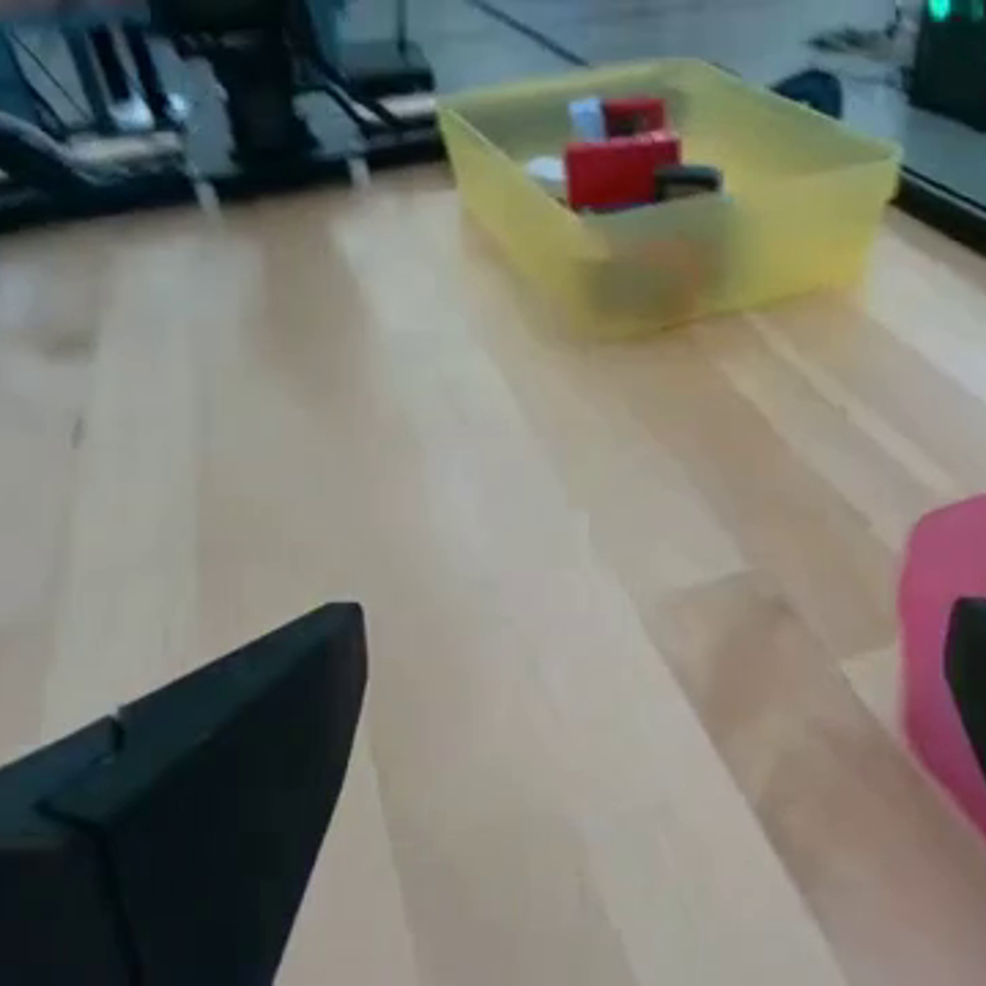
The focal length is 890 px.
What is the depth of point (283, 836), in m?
0.084
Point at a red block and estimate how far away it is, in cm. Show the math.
Location: (609, 165)
Opposite edges: (568, 179), (665, 166)
Size in pixels = √((665 - 568)² + (179 - 166)²) = 98 px
Real size ≈ 5.3 cm
Distance = focal length · real size / size in pixels = 890 · 5.3 / 98 = 48.1 cm
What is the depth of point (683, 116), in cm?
64.7
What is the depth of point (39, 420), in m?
0.412
